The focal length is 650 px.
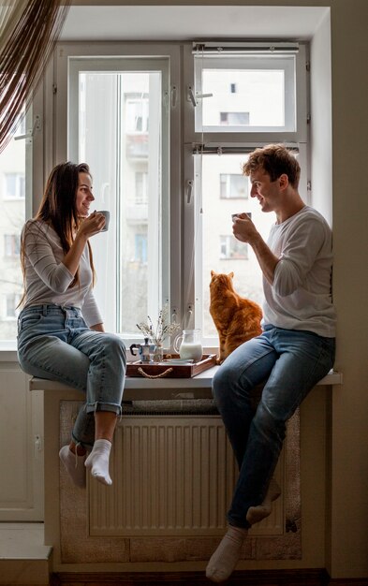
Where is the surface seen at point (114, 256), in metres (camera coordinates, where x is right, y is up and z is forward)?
(-0.28, 0.15, 2.62)

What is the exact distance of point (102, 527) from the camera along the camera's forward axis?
7.42ft

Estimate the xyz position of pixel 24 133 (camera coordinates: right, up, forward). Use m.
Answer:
(-0.62, 0.63, 2.55)

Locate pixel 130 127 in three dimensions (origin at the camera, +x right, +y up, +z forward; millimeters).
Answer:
(-213, 658, 2594)

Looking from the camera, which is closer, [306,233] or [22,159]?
[306,233]

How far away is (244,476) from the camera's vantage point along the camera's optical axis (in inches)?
79.6

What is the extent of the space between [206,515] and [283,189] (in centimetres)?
117

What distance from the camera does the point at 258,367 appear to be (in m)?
2.17

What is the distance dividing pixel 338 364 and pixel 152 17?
4.60 feet

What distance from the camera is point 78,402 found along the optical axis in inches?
90.1

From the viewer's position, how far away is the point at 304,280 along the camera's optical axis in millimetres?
2232

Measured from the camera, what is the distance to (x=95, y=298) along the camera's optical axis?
2.61 meters

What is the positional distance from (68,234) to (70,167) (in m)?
0.25

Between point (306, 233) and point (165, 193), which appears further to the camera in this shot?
point (165, 193)

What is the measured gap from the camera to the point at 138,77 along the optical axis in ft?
8.50

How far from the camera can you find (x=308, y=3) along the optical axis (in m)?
2.26

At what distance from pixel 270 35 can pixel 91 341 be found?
1374mm

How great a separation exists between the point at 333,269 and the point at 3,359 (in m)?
1.32

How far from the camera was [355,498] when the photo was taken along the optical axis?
2.27 m

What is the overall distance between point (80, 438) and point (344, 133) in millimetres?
1366
